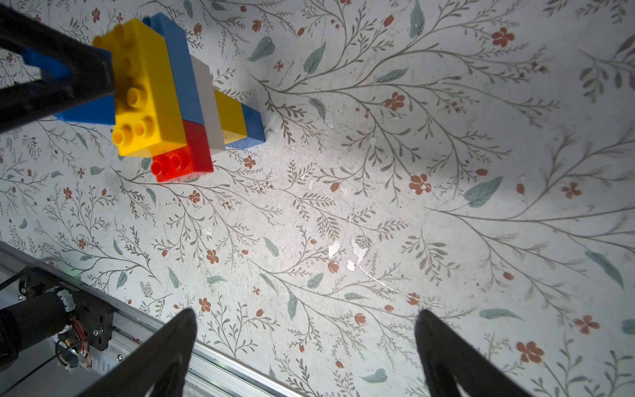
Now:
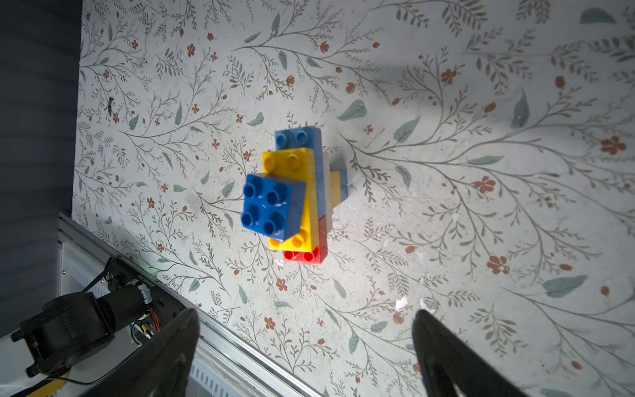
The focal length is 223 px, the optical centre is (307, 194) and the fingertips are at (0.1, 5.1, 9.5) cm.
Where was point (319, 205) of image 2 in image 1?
[184, 101]
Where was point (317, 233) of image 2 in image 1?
[183, 132]
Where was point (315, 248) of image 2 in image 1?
[179, 149]
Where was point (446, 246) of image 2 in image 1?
[369, 175]
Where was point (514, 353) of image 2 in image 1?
[449, 278]
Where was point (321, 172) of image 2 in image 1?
[187, 67]
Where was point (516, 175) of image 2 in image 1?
[422, 86]
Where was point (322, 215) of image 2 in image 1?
[195, 120]
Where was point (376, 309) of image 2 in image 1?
[310, 261]
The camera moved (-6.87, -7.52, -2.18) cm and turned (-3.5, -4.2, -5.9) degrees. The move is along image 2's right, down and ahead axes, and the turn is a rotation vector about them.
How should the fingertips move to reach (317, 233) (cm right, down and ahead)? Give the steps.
Match in image 1: (183, 132)
Lens distortion: small
With the camera's turn undone = (183, 132) rotated by (3.5, 4.2, 5.9) degrees = (209, 108)
Shift in y = 108 − 233 = -125 px
Pixels from centre = 108 − 194 = -86 px
Depth = (focal length × move down − pixels from centre × move ahead) ÷ shift = (223 × (-7.52) − (-86) × (-2.18)) ÷ (-125) = (-1676.96 − 187.48) ÷ (-125) = -1864.44 ÷ (-125) = 14.9 cm
Right of the camera ≈ 0.7 cm
Down from the camera ≈ 2.4 cm
From the fingertips = (right, down, depth) − fingertips = (0.7, 2.4, 14.9) − (0.1, 5.1, 9.5) = (0.6, -2.7, 5.4) cm
Between the fingers? no
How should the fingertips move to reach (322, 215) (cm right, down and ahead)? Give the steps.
Match in image 1: (195, 120)
Lens distortion: small
With the camera's turn undone = (195, 120) rotated by (3.5, 4.2, 5.9) degrees = (221, 97)
Shift in y = 97 − 215 = -118 px
Pixels from centre = 97 − 194 = -97 px
Depth = (focal length × move down − pixels from centre × move ahead) ÷ shift = (223 × (-7.52) − (-97) × (-2.18)) ÷ (-118) = (-1676.96 − 211.46) ÷ (-118) = -1888.42 ÷ (-118) = 16.0 cm
Right of the camera = (x − centre x) × depth ÷ focal length = (322 − 307) × 16.0 ÷ 223 = 1.1 cm
Down from the camera = (y − centre y) × depth ÷ focal length = (215 − 194) × 16.0 ÷ 223 = 1.5 cm
From the fingertips = (right, down, depth) − fingertips = (1.1, 1.5, 16.0) − (0.1, 5.1, 9.5) = (1.0, -3.6, 6.5) cm
Between the fingers? no
